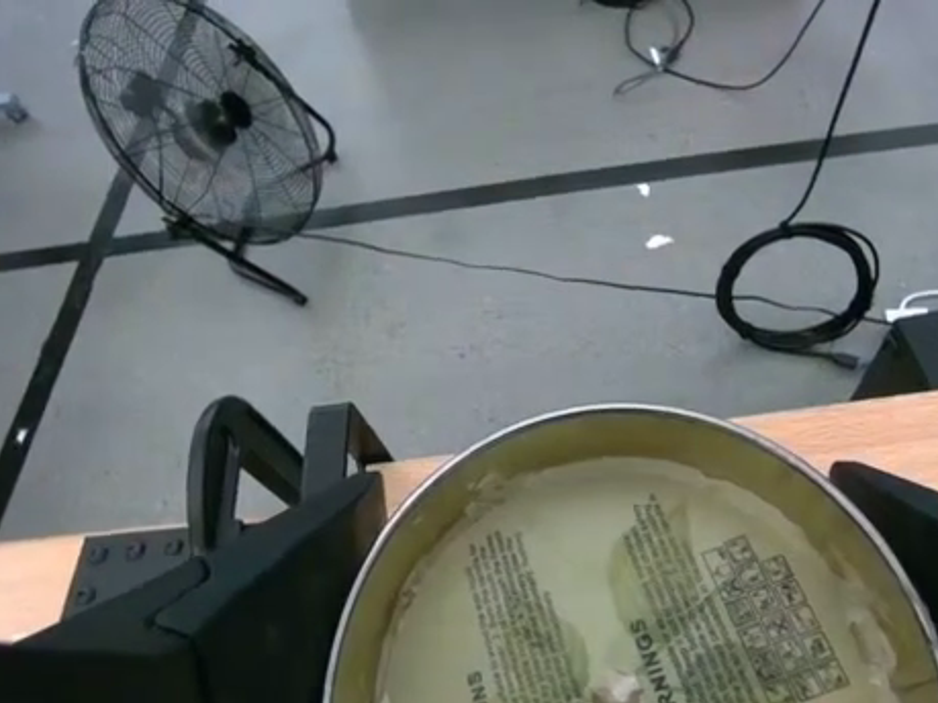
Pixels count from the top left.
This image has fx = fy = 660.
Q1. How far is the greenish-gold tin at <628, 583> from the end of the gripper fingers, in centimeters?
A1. about 1.6 centimeters

